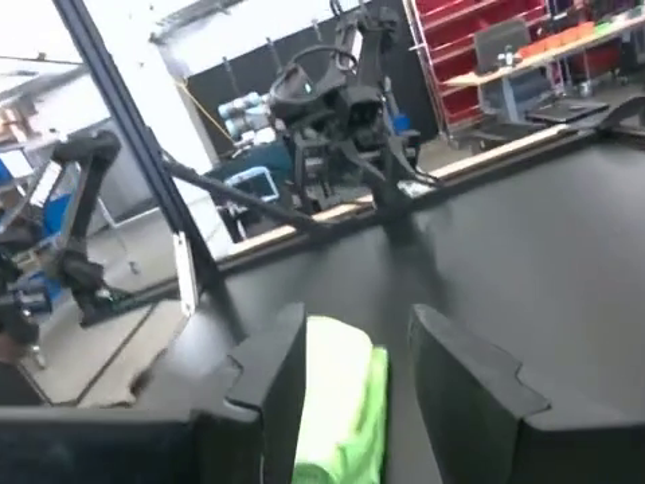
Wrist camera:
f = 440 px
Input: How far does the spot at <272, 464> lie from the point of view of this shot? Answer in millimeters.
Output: 65 millimeters
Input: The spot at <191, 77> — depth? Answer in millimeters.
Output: 3810 millimeters
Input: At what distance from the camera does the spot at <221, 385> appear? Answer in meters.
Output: 0.065 meters
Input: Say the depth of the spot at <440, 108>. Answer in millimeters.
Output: 3661 millimeters
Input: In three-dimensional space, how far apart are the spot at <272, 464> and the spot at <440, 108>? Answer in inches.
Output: 153.7 inches
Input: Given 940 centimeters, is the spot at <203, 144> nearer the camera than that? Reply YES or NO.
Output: YES
